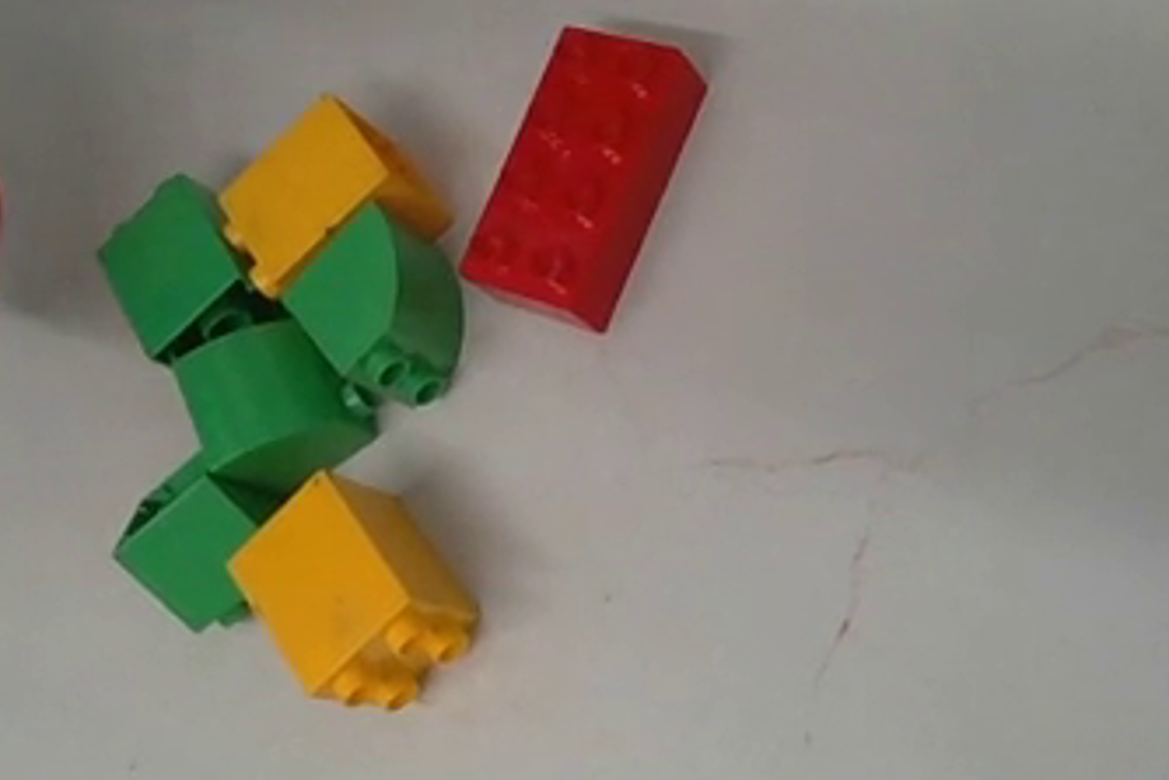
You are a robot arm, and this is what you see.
1. Name the side of the red rectangular plastic brick at x=579, y=190 where the yellow brick at x=344, y=582 isn't, left or right.
A. left B. right
B. right
2. If a laser pointer's dot moved from the red rectangular plastic brick at x=579, y=190 to the yellow brick at x=344, y=582 on a screen displaying this picture, would it travel left or right?
A. left B. right
A. left
